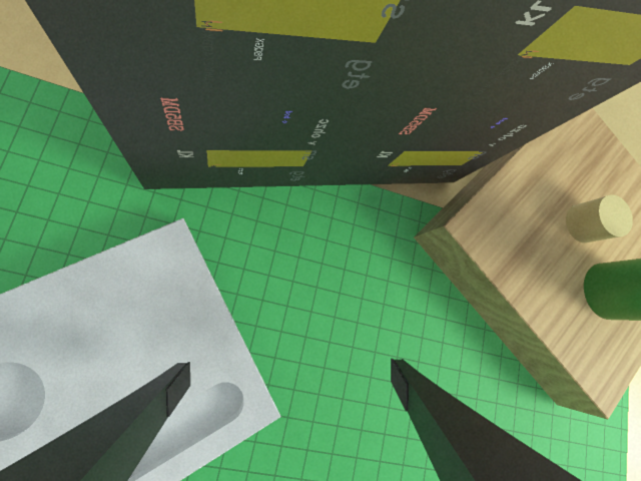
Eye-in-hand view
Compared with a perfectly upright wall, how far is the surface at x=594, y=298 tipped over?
About 0 degrees.
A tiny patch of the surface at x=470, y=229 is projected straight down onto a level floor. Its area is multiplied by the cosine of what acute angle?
About 0 degrees.
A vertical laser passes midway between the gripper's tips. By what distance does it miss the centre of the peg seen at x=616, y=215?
About 7.0 inches.
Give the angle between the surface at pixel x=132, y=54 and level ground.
About 90 degrees.
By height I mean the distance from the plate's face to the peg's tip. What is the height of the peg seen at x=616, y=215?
About 0.7 inches.
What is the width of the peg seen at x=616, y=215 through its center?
About 0.9 inches.
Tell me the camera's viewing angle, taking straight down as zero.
About 18 degrees.
